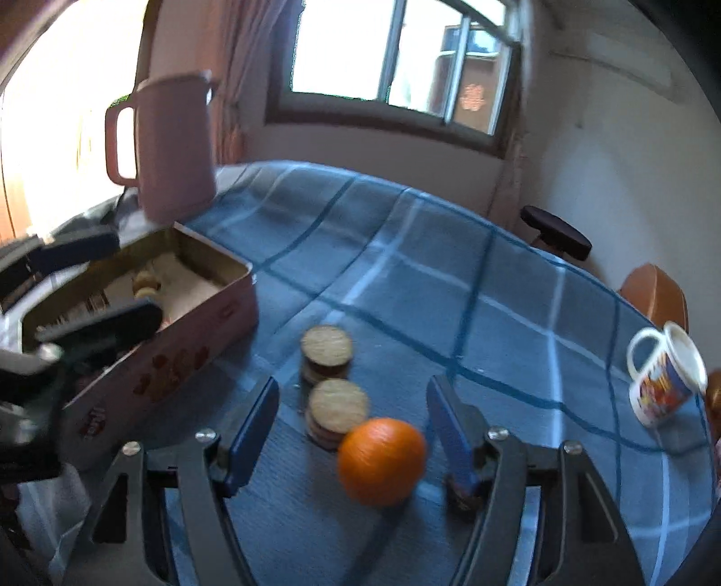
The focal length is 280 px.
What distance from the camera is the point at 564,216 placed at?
1725 mm

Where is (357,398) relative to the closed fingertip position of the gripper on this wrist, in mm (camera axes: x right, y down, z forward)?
(2, 12, 14)

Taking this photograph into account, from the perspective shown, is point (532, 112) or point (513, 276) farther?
point (532, 112)

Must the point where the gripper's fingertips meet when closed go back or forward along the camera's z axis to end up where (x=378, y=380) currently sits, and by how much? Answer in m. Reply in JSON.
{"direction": "forward", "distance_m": 0.059}

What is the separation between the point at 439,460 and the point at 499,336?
0.14m

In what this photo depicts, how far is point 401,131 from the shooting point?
1.24 m

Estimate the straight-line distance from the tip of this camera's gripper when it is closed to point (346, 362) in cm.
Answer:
3.6

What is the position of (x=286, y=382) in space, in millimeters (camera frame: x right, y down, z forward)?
(-43, 49, 176)

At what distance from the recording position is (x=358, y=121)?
1.10 meters

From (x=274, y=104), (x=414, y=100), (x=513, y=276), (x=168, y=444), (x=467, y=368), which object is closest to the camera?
(x=168, y=444)

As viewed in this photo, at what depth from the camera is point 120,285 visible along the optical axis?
0.672 feet

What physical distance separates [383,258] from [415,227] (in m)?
0.07

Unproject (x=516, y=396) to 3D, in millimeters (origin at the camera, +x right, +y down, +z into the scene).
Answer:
(133, 71, 186)

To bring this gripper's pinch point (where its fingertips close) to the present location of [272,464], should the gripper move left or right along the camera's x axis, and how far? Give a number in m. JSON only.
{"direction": "left", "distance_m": 0.045}

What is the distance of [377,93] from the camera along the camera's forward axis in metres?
1.12

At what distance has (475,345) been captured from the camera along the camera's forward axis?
0.745 ft

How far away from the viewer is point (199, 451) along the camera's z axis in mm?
64

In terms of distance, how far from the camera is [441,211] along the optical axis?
0.32 m

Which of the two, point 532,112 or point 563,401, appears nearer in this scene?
point 563,401

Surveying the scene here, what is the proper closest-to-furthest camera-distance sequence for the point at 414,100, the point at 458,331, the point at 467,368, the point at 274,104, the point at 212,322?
the point at 212,322
the point at 467,368
the point at 458,331
the point at 274,104
the point at 414,100

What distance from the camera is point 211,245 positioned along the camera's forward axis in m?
0.21

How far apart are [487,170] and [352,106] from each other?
127.5cm

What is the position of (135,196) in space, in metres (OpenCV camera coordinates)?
(-0.402, -0.208, 0.363)

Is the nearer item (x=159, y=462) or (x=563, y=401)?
(x=159, y=462)

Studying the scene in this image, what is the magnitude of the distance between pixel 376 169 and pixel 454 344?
4.439 ft

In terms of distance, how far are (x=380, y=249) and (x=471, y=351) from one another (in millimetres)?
150

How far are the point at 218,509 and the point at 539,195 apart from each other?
2.68 m
